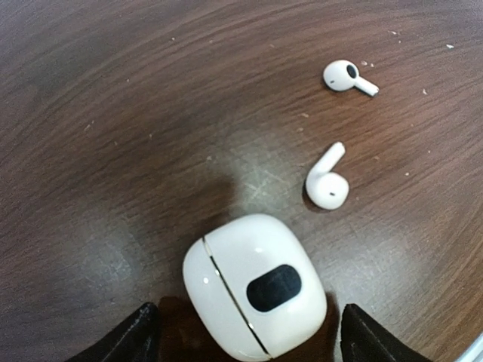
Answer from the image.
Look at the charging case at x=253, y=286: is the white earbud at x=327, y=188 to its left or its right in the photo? Right
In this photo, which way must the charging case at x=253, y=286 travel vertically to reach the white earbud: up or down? Up
